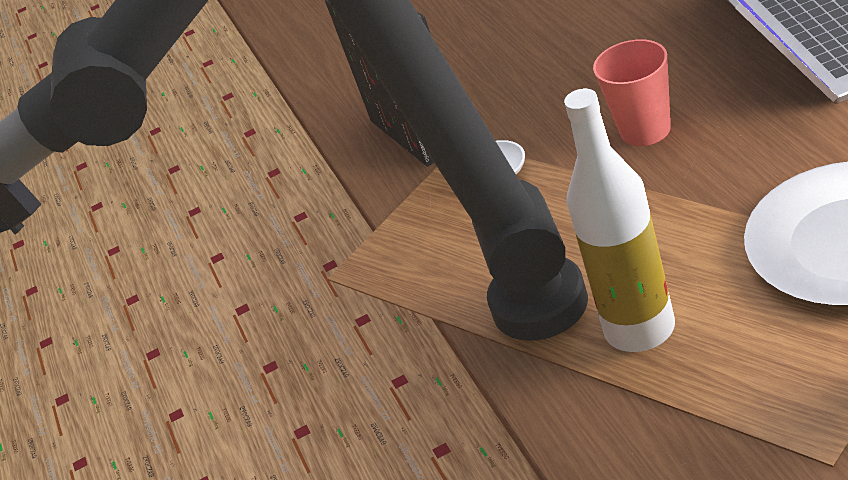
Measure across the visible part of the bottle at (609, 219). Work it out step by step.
True size ~ 7.5 cm
Edges: (574, 228), (649, 211)
Size in pixels = sqrt((649 - 574)**2 + (228 - 211)**2) = 77 px
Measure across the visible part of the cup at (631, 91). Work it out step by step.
True size ~ 12.6 cm
Edges: (629, 41), (634, 145)
Size in pixels = sqrt((634 - 629)**2 + (145 - 41)**2) = 104 px
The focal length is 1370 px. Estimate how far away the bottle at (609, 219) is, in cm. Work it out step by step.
Distance from the camera = focal length * true size / size in pixels = 1370 * 7.5 / 77 = 133.4 cm
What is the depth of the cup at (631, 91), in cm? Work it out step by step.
Distance from the camera = focal length * true size / size in pixels = 1370 * 12.6 / 104 = 166.0 cm
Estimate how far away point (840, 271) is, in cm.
142.1
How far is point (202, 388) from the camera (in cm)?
281.7
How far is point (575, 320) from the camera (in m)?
1.472
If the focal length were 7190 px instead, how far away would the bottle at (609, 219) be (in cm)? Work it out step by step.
Distance from the camera = focal length * true size / size in pixels = 7190 * 7.5 / 77 = 700.3 cm
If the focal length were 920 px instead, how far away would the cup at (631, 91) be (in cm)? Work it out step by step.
Distance from the camera = focal length * true size / size in pixels = 920 * 12.6 / 104 = 111.5 cm
